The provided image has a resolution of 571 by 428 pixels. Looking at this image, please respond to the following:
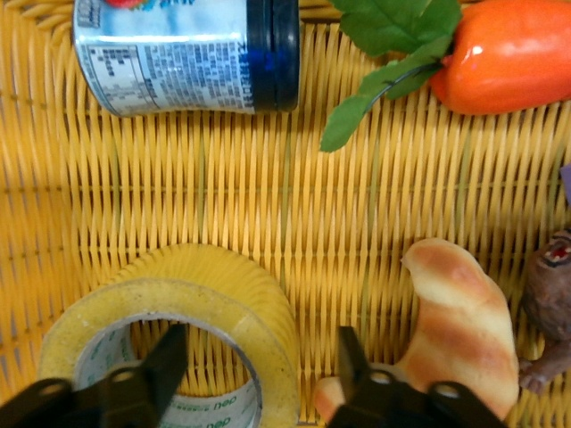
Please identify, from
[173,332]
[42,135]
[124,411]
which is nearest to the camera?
[124,411]

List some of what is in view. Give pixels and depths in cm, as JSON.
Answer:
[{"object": "croissant", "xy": [459, 321], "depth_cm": 15.5}]

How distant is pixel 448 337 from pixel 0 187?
0.21 metres

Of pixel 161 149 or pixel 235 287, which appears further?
pixel 161 149

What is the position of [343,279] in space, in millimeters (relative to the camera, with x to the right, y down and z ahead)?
(30, 34, 184)

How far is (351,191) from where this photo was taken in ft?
0.57

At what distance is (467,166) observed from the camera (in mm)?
170

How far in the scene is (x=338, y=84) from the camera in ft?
0.54

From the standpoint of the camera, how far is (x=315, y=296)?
0.18m

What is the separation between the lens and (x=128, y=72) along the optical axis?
4.79 inches

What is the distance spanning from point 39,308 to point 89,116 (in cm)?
10.1

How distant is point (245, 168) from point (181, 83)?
57 millimetres

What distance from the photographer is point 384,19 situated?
13.7 centimetres

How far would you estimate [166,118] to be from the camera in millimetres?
172

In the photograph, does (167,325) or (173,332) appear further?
(167,325)

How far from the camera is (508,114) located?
165mm

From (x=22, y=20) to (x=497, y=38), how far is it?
19.7 cm

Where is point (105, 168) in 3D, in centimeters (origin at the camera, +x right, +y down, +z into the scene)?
(-9.4, -2.4, 17.7)
